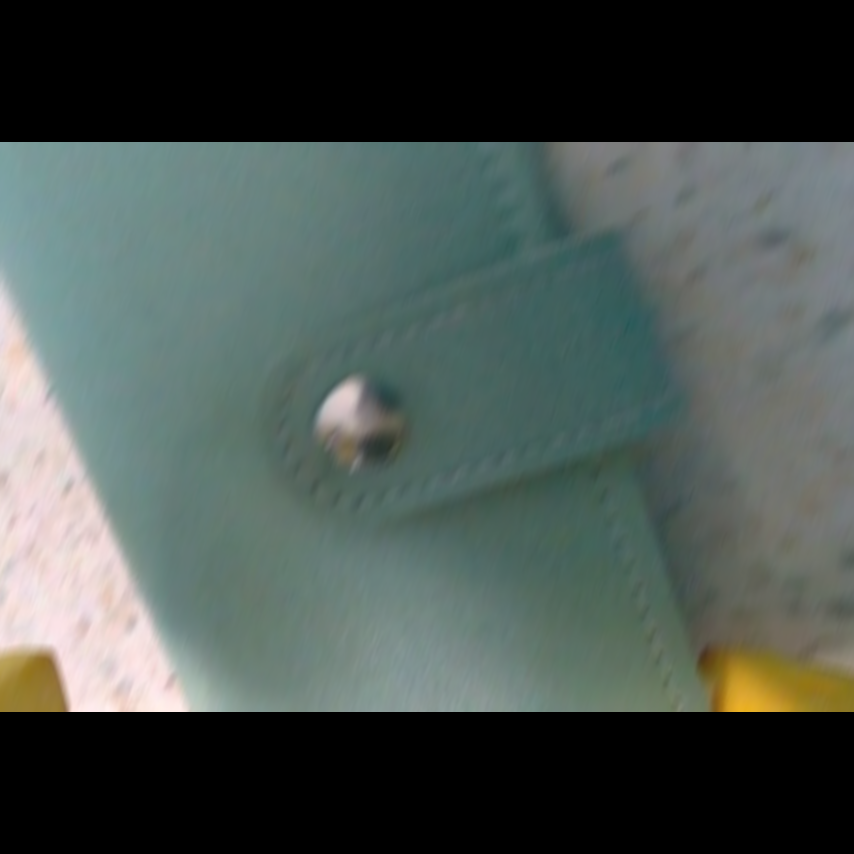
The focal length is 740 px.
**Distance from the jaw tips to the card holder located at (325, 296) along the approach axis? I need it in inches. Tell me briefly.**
0.5 in or so.

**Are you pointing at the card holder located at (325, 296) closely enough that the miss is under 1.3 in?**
no

